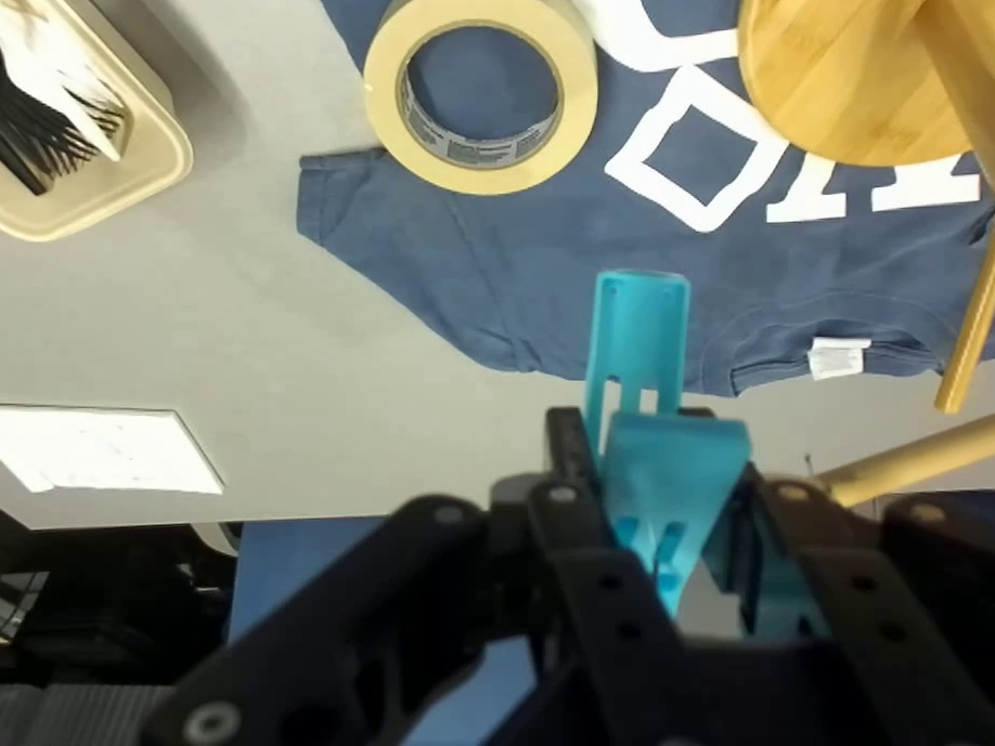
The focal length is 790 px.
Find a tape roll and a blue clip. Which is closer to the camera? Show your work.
Tape roll: pixel (498, 8), depth: about 35.2 cm
Blue clip: pixel (675, 457), depth: about 13.9 cm
Comparison: 13.9 < 35.2
Answer: blue clip
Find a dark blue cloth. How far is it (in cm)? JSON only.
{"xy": [858, 271], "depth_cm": 47.0}
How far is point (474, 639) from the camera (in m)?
0.121
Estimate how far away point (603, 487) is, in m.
0.143
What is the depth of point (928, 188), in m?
0.421
